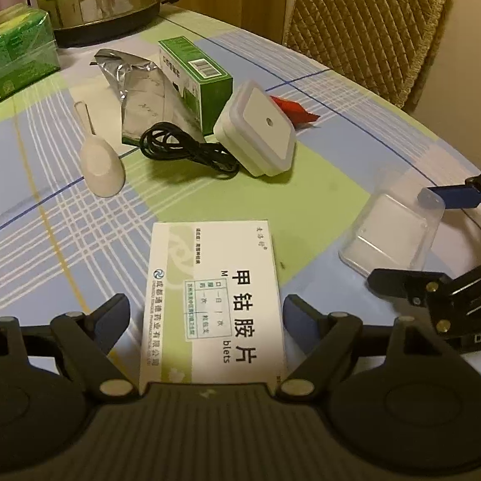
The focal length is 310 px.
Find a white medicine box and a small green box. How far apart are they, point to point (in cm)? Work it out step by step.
White medicine box: at (214, 296), depth ≈ 15.1 cm
Small green box: at (193, 72), depth ≈ 24.4 cm
Offset across the image ≈ 16.7 cm
Depth offset = 24.4 - 15.1 = 9.3 cm
Straight-line distance = √(offset across the image² + depth offset²) = √(16.7² + 9.3²) = 19.1 cm
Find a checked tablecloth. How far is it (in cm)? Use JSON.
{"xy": [18, 226], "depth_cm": 22.3}
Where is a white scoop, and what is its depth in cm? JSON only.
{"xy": [99, 163], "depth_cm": 23.9}
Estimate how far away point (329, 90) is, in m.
0.331
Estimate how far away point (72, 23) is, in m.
0.402
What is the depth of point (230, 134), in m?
0.212
